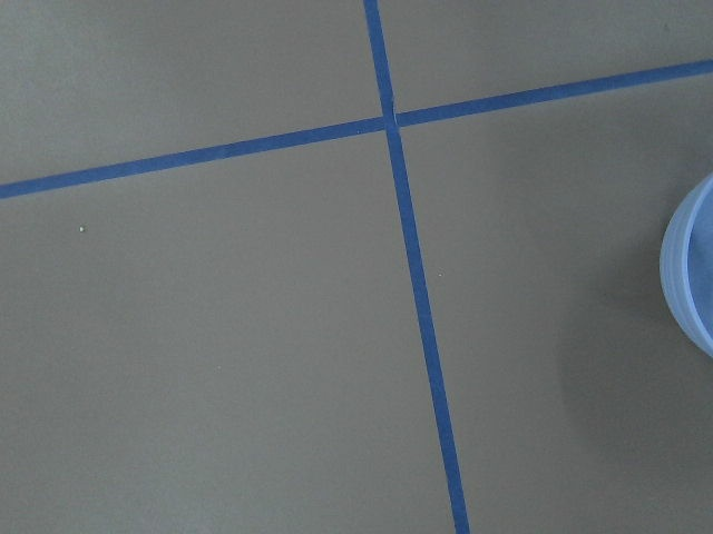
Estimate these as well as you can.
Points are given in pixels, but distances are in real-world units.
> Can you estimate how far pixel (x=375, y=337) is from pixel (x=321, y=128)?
approx. 15.5 cm
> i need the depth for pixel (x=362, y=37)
approx. 37.1 cm
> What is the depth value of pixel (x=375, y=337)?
approx. 36.8 cm
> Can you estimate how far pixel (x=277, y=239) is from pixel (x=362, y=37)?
approx. 15.8 cm
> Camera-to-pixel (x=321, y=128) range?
approx. 37.1 cm
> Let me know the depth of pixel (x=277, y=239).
approx. 37.1 cm
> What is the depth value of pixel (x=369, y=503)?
approx. 36.7 cm
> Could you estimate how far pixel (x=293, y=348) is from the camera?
approx. 37.0 cm
